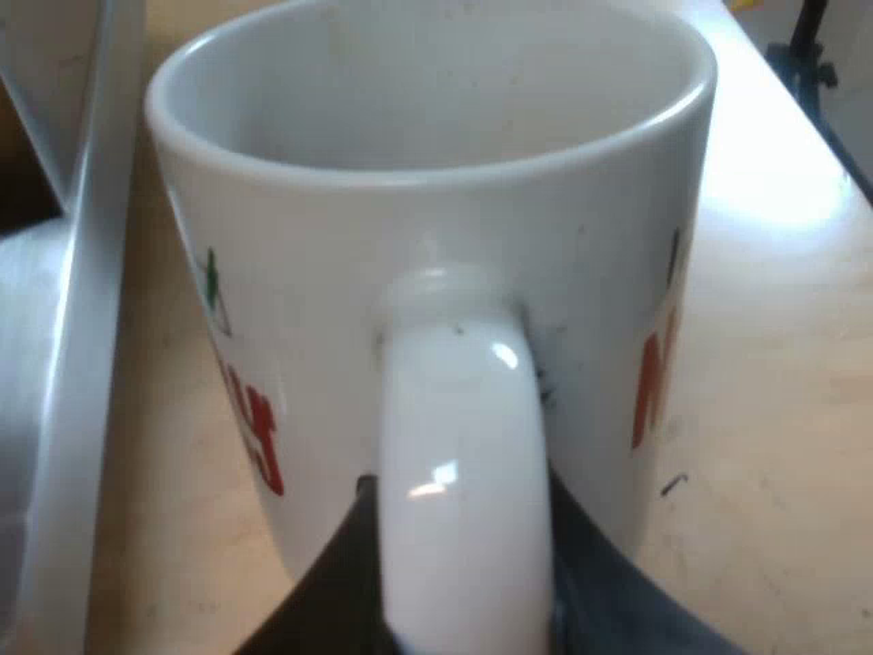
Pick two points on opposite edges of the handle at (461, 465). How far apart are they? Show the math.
Actual size ≈ 1.8 cm
Edge pixels: (381, 465), (546, 465)
Apparent size = 546 - 381 = 165 px
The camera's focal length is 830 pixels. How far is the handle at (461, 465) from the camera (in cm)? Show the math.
Distance = focal length * actual size / apparent size = 830 * 1.8 / 165 = 9.1 cm
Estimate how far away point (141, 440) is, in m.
0.242
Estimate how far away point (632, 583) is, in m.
0.081
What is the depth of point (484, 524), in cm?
8.4
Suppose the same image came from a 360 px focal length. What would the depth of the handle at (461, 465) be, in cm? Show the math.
Distance = focal length * actual size / apparent size = 360 * 1.8 / 165 = 3.9 cm
